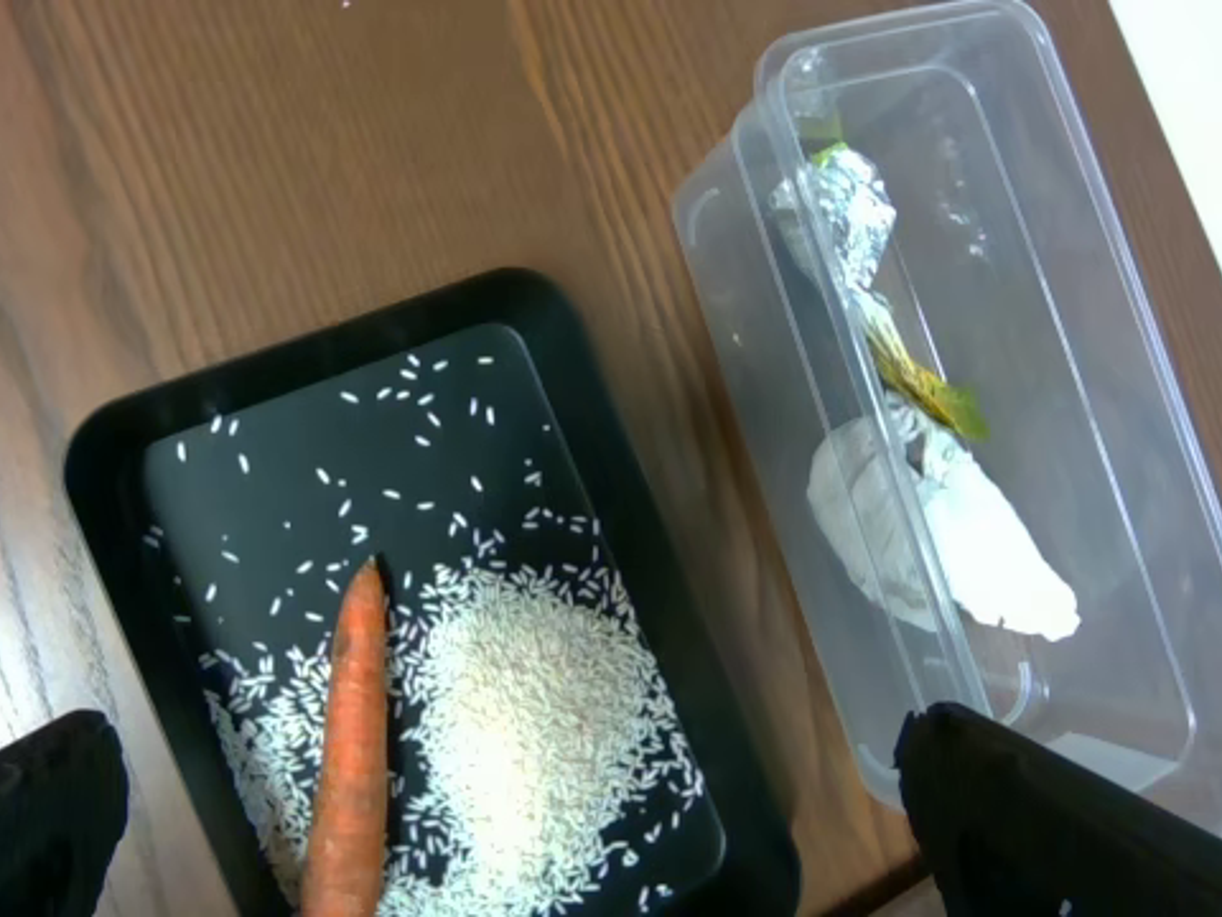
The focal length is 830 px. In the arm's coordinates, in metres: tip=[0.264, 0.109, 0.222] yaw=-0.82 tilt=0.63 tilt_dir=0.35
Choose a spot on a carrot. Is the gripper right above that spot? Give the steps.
Carrot: at (352, 801)
Where the gripper would land: (337, 619)
Error right in the image: about 0.006 m
Error up in the image: about -0.062 m
Image right, in the arm's axes = (cos(yaw), sin(yaw)) = (cos(-0.82), sin(-0.82)) = (0.682, -0.731)
Image up, in the arm's axes = (-sin(yaw), cos(yaw)) = (0.731, 0.682)
Move = error right * image right + error up * image up = 0.006 * (0.682, -0.731) + (-0.062) * (0.731, 0.682) = (-0.041, -0.047) m
Goal = tip + move = (0.264, 0.109) + (-0.041, -0.047) = (0.223, 0.062) m
Distance to move = sqrt((-0.041)^2 + (-0.047)^2) = 0.062 m
Lined up (within 0.02 m)? 0.062 >= 0.02, so no
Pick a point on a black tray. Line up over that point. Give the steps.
Black tray: at (260, 513)
Where the gripper would land: (337, 619)
Error right in the image: about -0.029 m
Error up in the image: about 0.038 m
Image right, in the arm's axes = (cos(yaw), sin(yaw)) = (cos(-0.82), sin(-0.82)) = (0.682, -0.731)
Image up, in the arm's axes = (-sin(yaw), cos(yaw)) = (0.731, 0.682)
Move = error right * image right + error up * image up = -0.029 * (0.682, -0.731) + 0.038 * (0.731, 0.682) = (0.008, 0.047) m
Goal = tip + move = (0.264, 0.109) + (0.008, 0.047) = (0.272, 0.156) m
Distance to move = sqrt(0.008^2 + 0.047^2) = 0.048 m
Lined up to begin with (within 0.02 m)? 0.048 >= 0.02, so no
